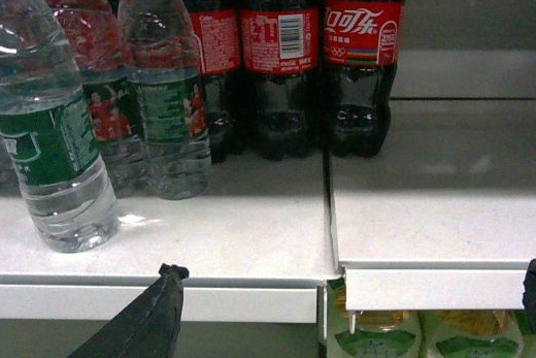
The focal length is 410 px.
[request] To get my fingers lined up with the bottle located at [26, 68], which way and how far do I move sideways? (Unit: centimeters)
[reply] 19.3 left
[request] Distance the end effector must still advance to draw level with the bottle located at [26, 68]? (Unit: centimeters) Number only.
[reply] 18.4
